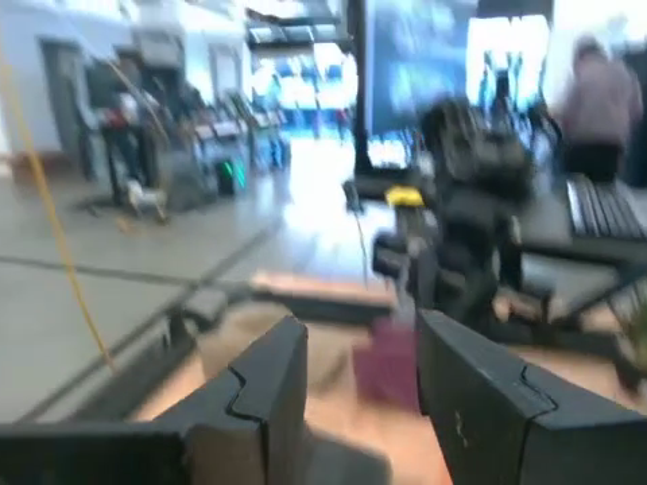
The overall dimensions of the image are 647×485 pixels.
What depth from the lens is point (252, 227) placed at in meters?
4.223

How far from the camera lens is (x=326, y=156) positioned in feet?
18.950

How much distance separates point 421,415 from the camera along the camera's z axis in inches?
20.51

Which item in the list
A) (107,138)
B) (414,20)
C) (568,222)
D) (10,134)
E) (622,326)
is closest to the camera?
(622,326)

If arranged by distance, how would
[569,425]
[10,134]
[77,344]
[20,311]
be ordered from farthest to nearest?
[10,134]
[20,311]
[77,344]
[569,425]

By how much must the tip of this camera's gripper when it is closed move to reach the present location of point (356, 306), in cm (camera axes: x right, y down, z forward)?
(4.9, 9.2, 65.8)

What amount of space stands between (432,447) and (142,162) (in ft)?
15.952

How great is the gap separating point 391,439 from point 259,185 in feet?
18.248

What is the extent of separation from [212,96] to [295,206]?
1.836m

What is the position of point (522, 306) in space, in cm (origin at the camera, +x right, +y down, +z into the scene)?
(20.1, 6.5, 44.3)

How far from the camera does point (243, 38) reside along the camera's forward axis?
216.35 inches

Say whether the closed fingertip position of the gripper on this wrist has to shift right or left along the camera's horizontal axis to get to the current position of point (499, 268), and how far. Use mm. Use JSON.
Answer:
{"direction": "right", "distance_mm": 169}

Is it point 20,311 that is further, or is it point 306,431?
point 20,311

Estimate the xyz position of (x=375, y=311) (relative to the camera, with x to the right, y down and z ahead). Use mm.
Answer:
(88, 119, 745)

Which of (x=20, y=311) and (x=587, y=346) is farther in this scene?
(x=20, y=311)

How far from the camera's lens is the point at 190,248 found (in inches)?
145.75

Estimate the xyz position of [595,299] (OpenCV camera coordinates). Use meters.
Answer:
(0.387, 0.082, 0.623)

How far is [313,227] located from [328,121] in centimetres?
209.6

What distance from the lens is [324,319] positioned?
2.423 ft

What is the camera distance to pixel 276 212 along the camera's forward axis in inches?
188.06

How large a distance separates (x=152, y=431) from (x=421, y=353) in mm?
76

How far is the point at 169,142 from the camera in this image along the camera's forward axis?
4864 millimetres

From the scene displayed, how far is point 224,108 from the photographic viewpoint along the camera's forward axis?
5.419 m

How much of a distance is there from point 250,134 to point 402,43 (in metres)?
4.779

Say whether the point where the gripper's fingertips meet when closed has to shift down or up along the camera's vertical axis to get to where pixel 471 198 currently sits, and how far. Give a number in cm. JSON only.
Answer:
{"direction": "up", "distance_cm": 6.4}

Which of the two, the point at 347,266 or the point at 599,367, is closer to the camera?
the point at 599,367

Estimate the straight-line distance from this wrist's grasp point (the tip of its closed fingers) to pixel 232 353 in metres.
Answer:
0.501
